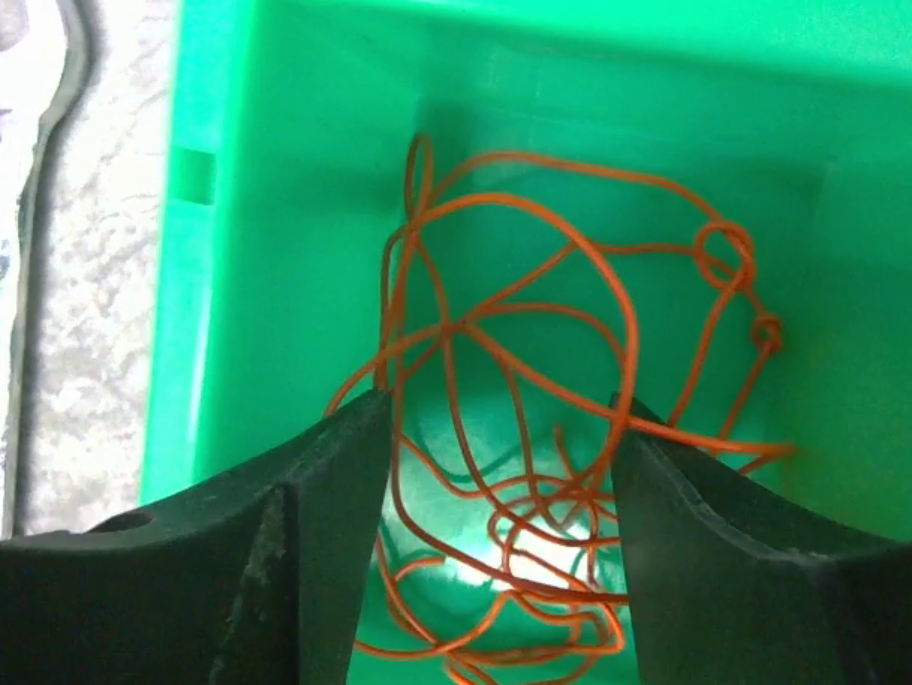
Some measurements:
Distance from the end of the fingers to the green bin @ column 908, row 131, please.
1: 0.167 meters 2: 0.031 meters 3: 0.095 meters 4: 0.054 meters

3: 0.095 meters

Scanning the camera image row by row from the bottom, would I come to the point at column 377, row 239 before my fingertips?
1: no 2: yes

1: no

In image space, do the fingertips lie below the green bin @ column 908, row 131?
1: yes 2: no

1: yes

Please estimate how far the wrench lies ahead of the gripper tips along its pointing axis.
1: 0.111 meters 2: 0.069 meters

2: 0.069 meters

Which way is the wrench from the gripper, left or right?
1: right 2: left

2: left

